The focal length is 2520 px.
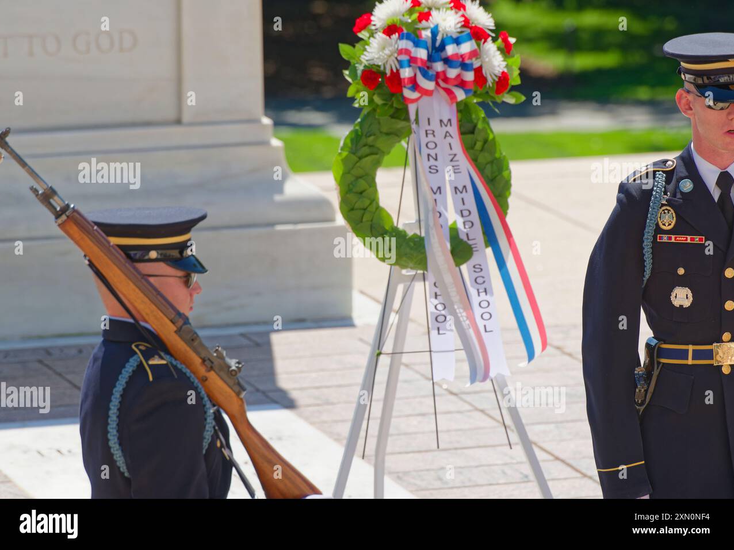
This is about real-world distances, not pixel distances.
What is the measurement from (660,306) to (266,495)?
1526 mm

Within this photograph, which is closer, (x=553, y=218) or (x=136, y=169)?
(x=136, y=169)

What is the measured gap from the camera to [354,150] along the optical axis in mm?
9820

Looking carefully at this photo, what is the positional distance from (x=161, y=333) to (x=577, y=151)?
22852mm

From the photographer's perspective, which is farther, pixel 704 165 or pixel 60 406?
pixel 60 406

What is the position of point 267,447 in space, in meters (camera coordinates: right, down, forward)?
(-0.26, 0.45, 6.62)

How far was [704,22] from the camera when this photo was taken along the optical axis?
54038 millimetres

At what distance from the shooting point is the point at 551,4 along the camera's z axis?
62035 mm

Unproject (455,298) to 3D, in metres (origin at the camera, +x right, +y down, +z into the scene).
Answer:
(0.34, 0.09, 9.62)

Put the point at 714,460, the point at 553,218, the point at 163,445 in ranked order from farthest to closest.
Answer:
the point at 553,218 > the point at 714,460 > the point at 163,445

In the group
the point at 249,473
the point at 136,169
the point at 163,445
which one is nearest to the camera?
the point at 163,445

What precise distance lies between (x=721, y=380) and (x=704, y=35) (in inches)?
44.7

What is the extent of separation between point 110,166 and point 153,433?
31.7ft

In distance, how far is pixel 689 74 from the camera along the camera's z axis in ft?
24.2

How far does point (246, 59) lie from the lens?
1617 centimetres

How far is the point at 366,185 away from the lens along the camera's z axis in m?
9.90

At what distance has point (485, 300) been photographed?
9.77 meters

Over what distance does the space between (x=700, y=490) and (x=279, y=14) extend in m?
47.6

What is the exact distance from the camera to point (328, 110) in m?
38.2

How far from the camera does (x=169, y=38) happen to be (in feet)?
52.1

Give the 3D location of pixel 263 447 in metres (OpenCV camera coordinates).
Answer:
(-0.27, 0.45, 6.59)

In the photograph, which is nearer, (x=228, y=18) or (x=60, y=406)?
(x=60, y=406)

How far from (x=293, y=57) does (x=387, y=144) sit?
39.4m
